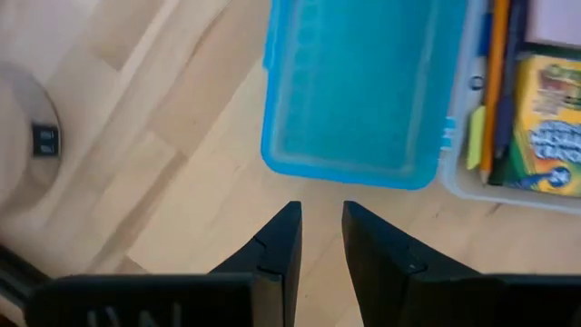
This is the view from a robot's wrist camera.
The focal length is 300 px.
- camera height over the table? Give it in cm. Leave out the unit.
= 25
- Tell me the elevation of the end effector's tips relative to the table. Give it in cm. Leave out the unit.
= 14
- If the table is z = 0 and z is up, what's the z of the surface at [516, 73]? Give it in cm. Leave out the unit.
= 2
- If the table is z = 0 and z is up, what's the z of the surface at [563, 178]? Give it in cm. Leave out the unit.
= 3
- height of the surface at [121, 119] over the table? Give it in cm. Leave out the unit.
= 0
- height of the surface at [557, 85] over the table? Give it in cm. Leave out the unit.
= 3
